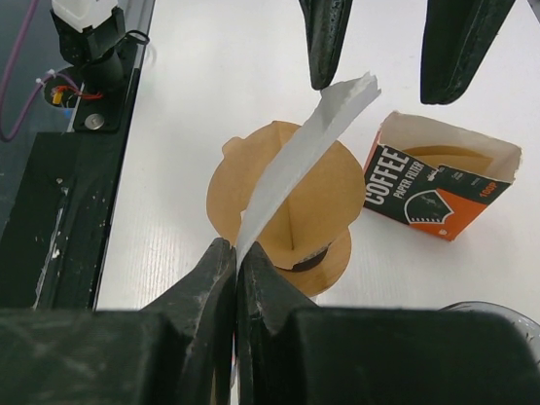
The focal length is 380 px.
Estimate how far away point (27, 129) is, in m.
0.577
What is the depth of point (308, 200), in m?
0.302
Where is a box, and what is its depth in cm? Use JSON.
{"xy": [434, 174], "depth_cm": 39.2}
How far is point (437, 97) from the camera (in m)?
0.123
